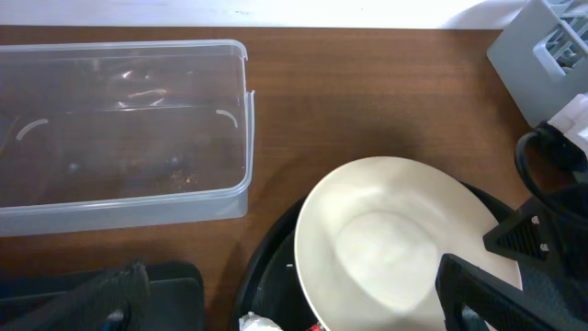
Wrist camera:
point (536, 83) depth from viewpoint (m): 0.406
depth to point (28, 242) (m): 0.312
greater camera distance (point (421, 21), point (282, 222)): point (421, 21)
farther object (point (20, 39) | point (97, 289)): point (20, 39)
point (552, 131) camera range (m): 0.247
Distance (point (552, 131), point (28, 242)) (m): 0.515
